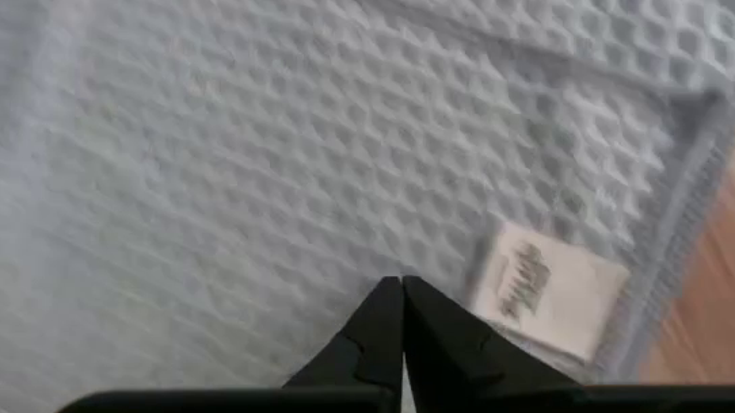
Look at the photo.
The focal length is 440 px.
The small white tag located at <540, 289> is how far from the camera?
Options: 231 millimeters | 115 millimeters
115 millimeters
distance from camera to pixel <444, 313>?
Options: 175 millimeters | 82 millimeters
82 millimeters
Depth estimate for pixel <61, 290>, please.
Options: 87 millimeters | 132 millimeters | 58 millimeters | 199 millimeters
132 millimeters
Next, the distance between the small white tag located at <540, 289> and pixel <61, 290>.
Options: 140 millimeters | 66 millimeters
140 millimeters
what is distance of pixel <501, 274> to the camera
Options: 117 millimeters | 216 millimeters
117 millimeters
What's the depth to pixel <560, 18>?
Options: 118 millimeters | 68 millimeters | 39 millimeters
118 millimeters
